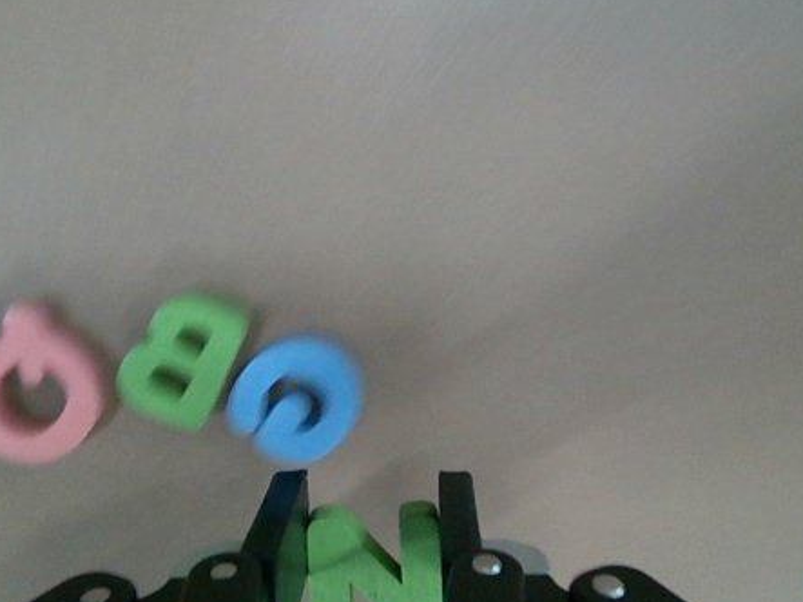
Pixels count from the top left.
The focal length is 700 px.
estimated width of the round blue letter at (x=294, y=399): 3.2 centimeters
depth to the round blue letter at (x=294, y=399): 18.0 centimeters
